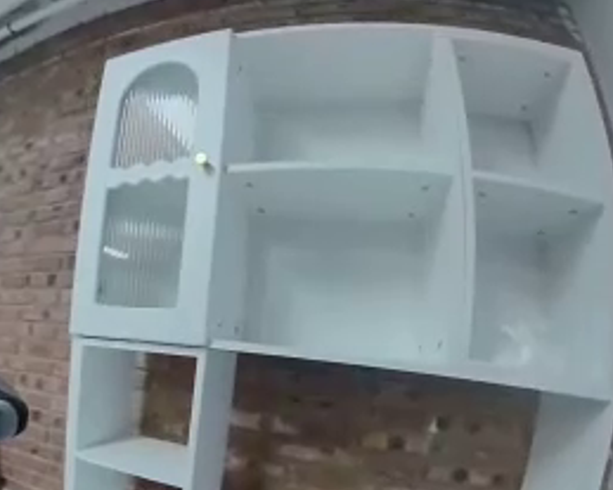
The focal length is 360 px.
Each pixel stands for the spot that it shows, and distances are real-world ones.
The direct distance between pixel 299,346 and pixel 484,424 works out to 49.6 centimeters.
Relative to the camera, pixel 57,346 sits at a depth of 91.9 centimeters.
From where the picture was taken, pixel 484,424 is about 82.0 centimeters away.
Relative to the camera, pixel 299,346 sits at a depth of 80.8 centimeters.
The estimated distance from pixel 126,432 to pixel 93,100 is 115.8 centimeters.
